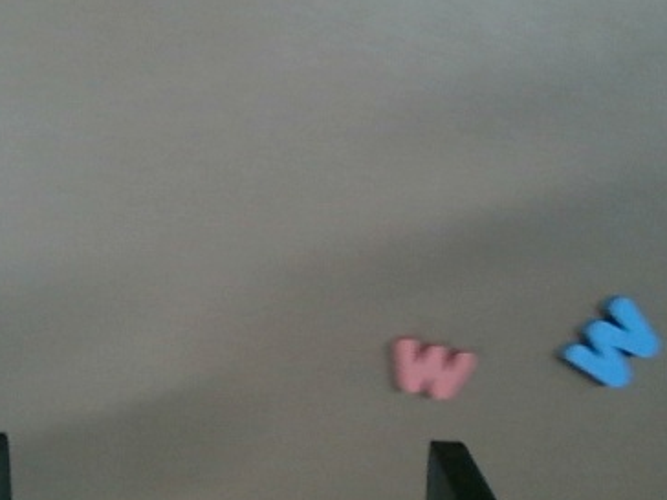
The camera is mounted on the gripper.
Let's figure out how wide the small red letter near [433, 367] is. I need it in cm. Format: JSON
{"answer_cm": 3.6}

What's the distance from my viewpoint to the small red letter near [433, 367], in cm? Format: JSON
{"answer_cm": 32.1}

